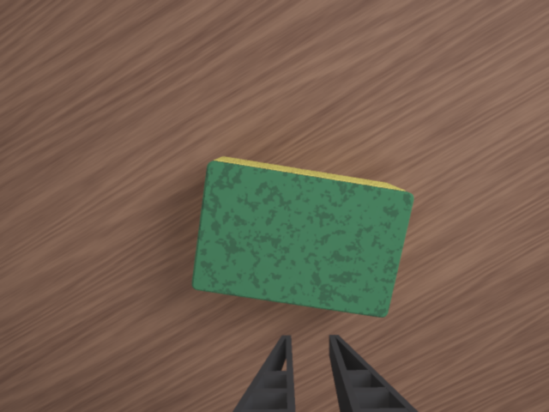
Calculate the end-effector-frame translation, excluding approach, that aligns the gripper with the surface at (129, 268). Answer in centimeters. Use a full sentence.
The sideways and vertical offset from the gripper's axis to the surface at (129, 268) is 9.1 cm to the left and 0.2 cm up.
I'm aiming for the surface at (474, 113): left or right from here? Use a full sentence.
To center on the surface at (474, 113), the arm must translate right.
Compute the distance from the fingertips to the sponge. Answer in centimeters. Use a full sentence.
Measured at the fingertips, my distance to the sponge is 4.9 cm.
